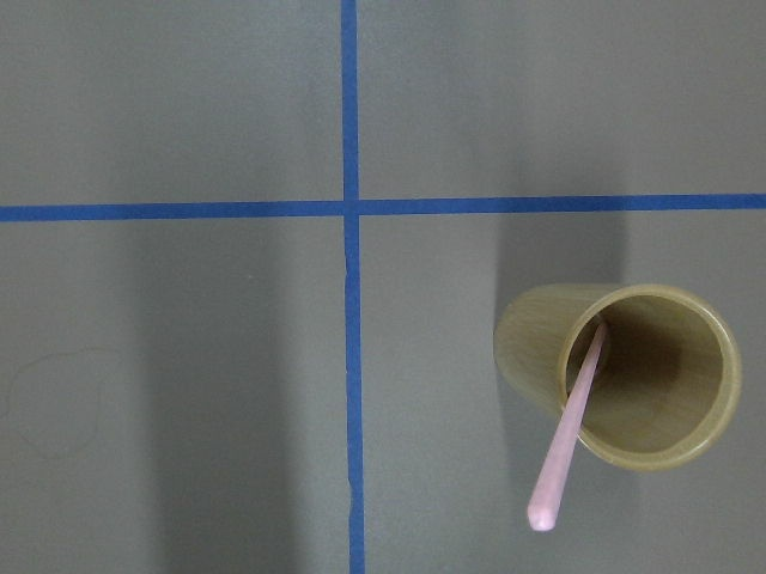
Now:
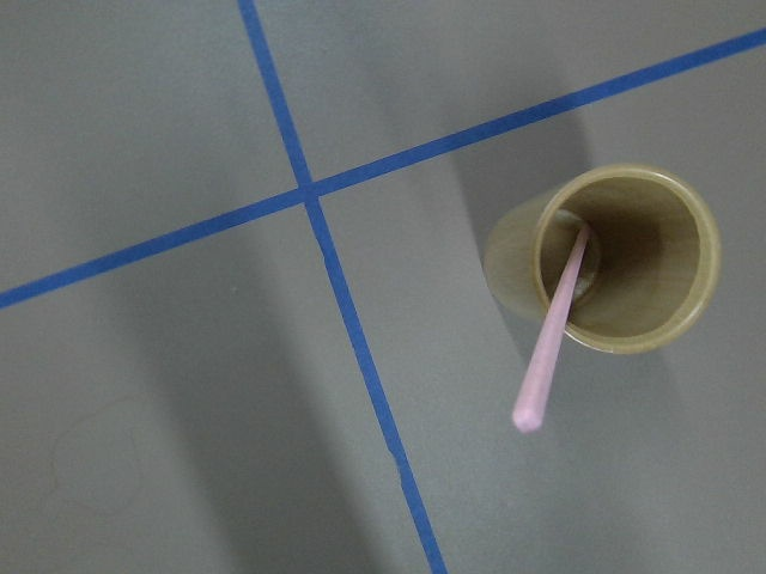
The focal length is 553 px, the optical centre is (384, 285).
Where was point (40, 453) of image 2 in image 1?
out of view
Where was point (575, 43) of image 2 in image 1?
[643, 151]
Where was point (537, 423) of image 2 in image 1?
[550, 526]
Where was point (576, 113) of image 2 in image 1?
[624, 215]
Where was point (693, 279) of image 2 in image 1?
[704, 415]
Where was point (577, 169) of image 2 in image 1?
[610, 267]
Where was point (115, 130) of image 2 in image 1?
[183, 88]
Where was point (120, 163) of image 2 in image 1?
[177, 120]
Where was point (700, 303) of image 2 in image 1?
[706, 440]
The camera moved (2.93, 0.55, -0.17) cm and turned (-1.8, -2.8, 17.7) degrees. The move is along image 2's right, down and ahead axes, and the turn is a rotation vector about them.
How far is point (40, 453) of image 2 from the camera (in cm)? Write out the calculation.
Same point in image 1: out of view, so can't triangulate
Depth: about 37.8 cm
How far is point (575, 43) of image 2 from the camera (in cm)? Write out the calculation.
Same point in image 1: (643, 151)
Lens distortion: small
Corrected for the turn = (643, 151) rotated by (1.8, 2.8, -17.7) degrees = (621, 50)
Parallax in x = 621 - 575 = 46 px
Pixels from centre = 621 - 384 = 237 px
Depth = (focal length * move right - pixels from centre * move ahead) / parallax = (553 * 2.93 - 237 * (-0.17)) / 46 = (1620.29 - (-40.29)) / 46 = 1660.58 / 46 = 36.1 cm
